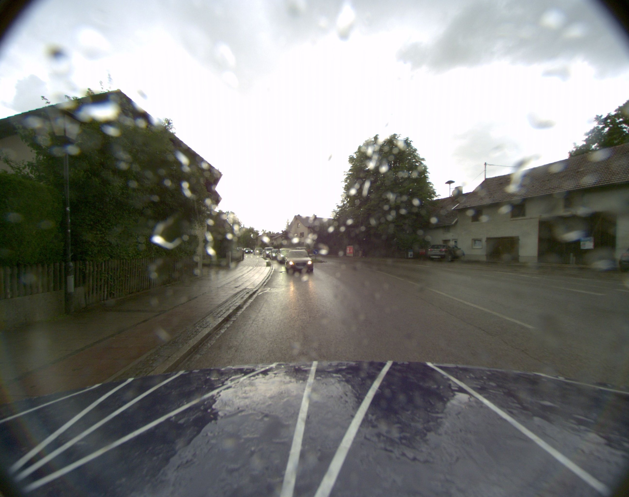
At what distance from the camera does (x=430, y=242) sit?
85.0ft

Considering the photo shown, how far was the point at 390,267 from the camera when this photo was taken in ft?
55.3

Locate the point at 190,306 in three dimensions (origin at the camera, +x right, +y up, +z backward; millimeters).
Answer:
(-3434, -1516, -6076)

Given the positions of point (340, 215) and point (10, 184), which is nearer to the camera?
point (10, 184)

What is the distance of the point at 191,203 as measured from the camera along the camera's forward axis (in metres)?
7.94

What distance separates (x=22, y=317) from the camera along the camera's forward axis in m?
3.90

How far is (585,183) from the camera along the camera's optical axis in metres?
15.2

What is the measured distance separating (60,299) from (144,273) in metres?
2.55

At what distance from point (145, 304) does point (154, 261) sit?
1.89 metres

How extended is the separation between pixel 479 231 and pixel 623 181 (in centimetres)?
864

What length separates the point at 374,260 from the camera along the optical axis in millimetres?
23707

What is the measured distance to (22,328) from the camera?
387cm

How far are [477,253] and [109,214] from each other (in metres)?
26.2

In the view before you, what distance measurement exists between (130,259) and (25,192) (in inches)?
110

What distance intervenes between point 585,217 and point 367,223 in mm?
15938

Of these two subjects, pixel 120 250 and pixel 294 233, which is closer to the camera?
pixel 120 250

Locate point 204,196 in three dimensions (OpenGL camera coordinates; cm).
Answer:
(-457, 222, -909)

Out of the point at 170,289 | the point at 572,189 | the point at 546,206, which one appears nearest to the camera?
the point at 170,289

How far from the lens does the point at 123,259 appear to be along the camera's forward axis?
612 centimetres

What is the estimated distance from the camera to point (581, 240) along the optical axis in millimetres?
15369

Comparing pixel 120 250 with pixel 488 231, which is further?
pixel 488 231

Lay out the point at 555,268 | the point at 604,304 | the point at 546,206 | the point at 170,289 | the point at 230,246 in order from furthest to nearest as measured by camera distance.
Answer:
the point at 230,246
the point at 546,206
the point at 555,268
the point at 170,289
the point at 604,304

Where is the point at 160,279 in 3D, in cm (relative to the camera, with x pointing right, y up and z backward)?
(-545, -100, -775)
